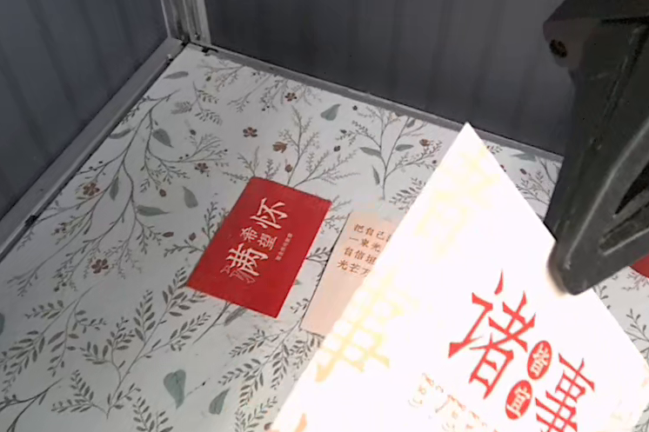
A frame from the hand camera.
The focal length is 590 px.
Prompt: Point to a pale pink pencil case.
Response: Not in the image.

Prompt: At which pixel can you see a red postcard, and how far away, in cm?
Response: <258, 245>, 58.9cm

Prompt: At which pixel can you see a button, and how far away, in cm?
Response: No button visible.

